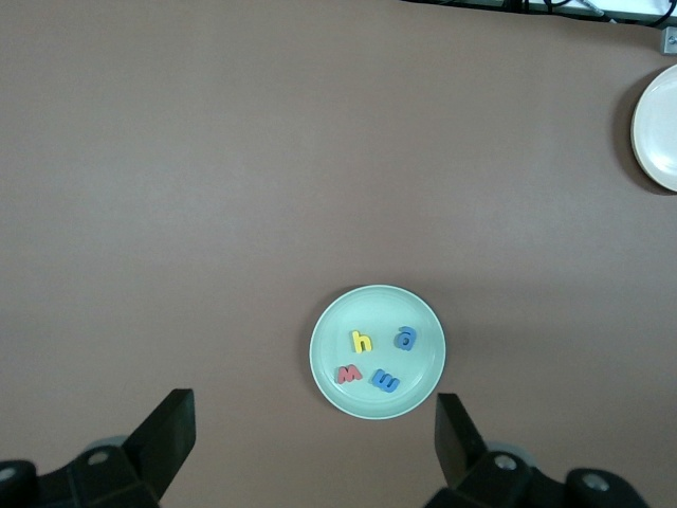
What is the depth value of point [403, 204]? -> The depth is 62 cm.
Can you estimate how far point [403, 204] is from point [630, 428]? -> Roughly 52 cm.
If I'm looking through this camera, how far away is point [396, 321]? -> Point [396, 321] sits about 62 cm away.
How far does point [202, 339] sit from point [396, 321]? -> Roughly 29 cm in a straight line.
is the camera less than 100 cm away from point [630, 428] -> Yes.
Depth of point [174, 227] from the viewer? -> Maybe 59 cm.
What's the depth of point [439, 74] in this frame? -> About 61 cm.
